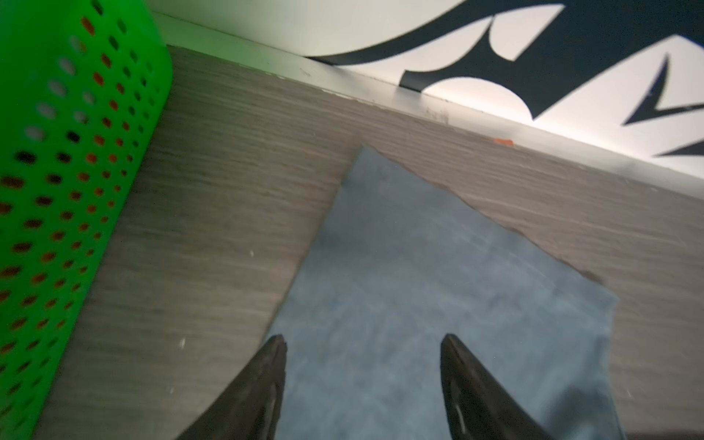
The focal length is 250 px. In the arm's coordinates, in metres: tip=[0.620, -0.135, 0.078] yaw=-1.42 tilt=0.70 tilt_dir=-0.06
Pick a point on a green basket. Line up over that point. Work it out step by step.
Green basket: at (86, 61)
Where the gripper would land: (340, 324)
Offset right in the image ≈ -0.097 m
Offset up in the image ≈ 0.096 m
Image right, in the arm's axes = (cos(yaw), sin(yaw)) = (cos(-1.42), sin(-1.42)) = (0.150, -0.989)
Image up, in the arm's axes = (-sin(yaw), cos(yaw)) = (0.989, 0.150)
Move = offset right * image right + offset up * image up = -0.097 * (0.150, -0.989) + 0.096 * (0.989, 0.150) = (0.080, 0.110) m
New position = tip + move = (0.620, -0.135) + (0.080, 0.110) = (0.700, -0.025) m
Distance to move = sqrt(0.080^2 + 0.110^2) = 0.136 m
Lined up already (within 0.02 m)? 0.136 >= 0.02, so no
